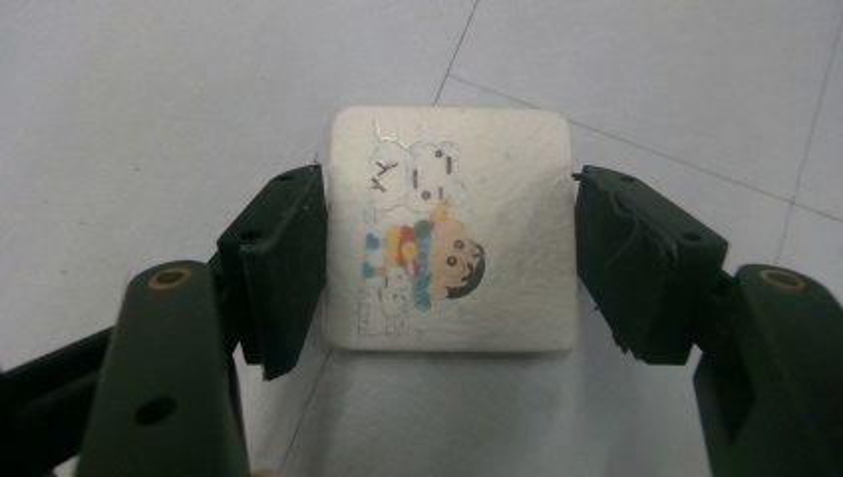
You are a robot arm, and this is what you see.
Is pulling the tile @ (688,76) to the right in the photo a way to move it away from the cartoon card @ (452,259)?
yes
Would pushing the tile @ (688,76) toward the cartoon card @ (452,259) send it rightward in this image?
no
